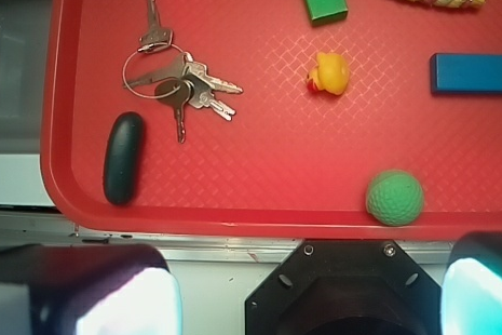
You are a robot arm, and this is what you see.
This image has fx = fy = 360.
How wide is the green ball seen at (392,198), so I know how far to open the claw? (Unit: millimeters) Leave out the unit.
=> 42
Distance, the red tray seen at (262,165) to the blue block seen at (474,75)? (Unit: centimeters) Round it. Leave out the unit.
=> 18
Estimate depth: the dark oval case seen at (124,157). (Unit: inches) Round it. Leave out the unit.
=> 11
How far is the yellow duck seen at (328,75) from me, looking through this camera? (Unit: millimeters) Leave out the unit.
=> 267
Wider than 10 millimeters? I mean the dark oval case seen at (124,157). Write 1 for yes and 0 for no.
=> 1
